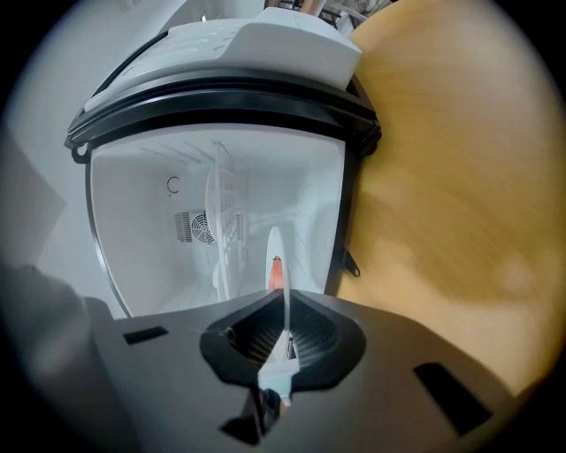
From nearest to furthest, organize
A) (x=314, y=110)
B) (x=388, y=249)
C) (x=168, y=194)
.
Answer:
(x=314, y=110)
(x=388, y=249)
(x=168, y=194)

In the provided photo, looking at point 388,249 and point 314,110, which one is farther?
point 388,249

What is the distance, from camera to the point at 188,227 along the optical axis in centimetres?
33.6

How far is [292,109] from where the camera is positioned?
0.365ft

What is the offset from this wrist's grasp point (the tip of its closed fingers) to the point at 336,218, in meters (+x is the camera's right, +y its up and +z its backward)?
(0.086, 0.064, -0.097)

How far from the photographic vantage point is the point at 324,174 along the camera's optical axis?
20.6 cm

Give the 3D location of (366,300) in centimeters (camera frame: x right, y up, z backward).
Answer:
(12.7, -11.8, -17.7)

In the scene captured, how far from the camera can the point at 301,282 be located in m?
0.309

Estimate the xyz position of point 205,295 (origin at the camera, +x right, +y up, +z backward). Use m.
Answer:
(-0.224, -0.195, -0.315)

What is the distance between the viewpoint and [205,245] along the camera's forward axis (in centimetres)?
36.0

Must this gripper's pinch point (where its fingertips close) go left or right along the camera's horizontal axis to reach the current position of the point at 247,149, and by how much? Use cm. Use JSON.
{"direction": "left", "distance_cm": 5.7}

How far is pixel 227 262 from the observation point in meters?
0.232

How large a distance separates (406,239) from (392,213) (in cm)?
3.8

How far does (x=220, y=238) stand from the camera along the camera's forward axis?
201 millimetres

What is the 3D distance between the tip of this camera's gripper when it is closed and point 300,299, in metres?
0.024

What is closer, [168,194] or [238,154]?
[238,154]

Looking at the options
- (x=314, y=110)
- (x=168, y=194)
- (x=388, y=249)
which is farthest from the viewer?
(x=168, y=194)

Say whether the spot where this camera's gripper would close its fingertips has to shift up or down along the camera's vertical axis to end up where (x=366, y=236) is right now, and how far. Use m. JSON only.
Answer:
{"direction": "up", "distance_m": 0.036}

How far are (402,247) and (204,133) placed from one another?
0.280m

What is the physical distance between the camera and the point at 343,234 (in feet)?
0.695

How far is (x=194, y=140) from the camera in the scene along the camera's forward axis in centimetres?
14.5

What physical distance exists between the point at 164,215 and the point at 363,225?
487mm

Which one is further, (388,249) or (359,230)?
(359,230)

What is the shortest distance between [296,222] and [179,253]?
37.3 cm

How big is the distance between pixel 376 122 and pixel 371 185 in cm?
9.0

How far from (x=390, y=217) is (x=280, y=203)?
280 millimetres

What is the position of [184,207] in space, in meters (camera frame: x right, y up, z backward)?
(-0.283, 0.051, -0.320)
